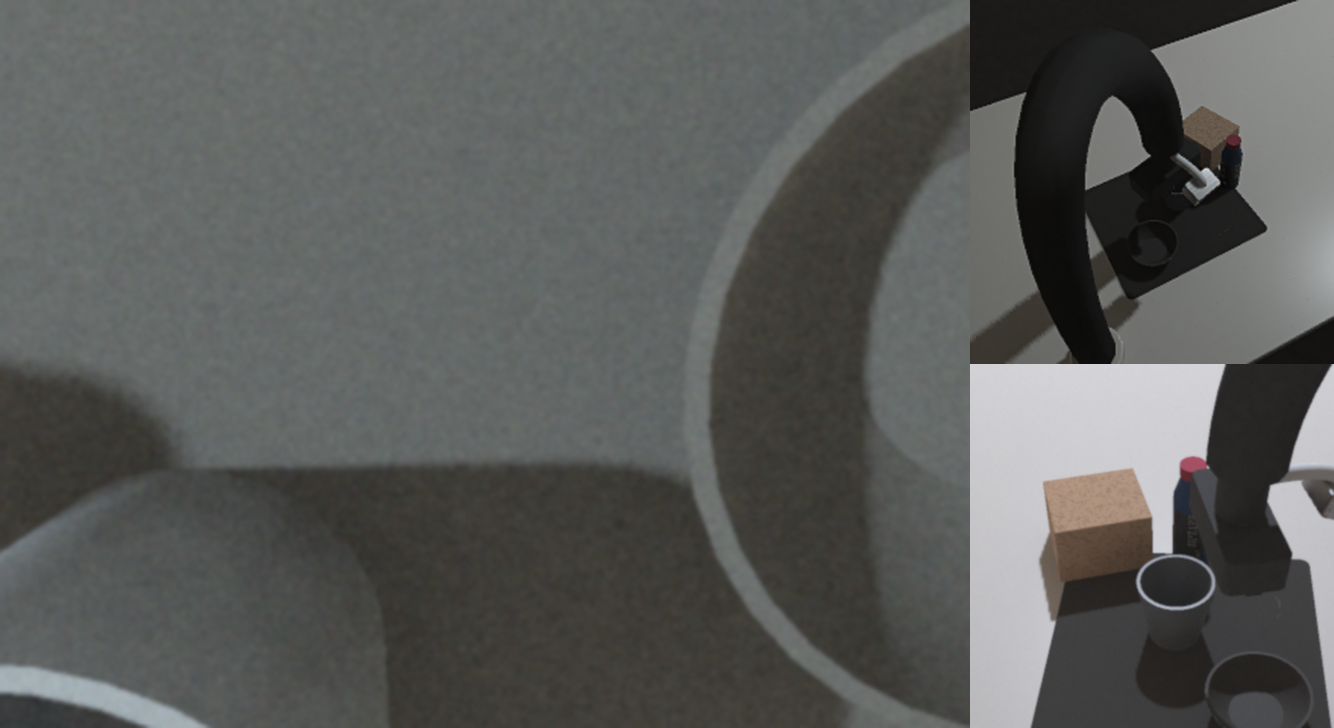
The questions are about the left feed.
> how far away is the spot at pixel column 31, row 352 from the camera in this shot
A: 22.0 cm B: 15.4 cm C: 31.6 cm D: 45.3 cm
A
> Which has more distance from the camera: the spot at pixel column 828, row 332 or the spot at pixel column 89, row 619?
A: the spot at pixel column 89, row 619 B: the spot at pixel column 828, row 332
B
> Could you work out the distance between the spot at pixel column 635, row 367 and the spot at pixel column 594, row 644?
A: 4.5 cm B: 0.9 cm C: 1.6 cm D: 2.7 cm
A
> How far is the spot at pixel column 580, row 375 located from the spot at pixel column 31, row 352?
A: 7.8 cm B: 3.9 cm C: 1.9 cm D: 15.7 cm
A
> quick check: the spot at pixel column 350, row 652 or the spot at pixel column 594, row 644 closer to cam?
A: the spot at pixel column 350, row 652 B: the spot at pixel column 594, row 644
A
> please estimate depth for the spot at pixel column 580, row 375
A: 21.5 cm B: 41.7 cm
A
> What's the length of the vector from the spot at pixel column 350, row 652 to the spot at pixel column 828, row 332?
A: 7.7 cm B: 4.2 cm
A
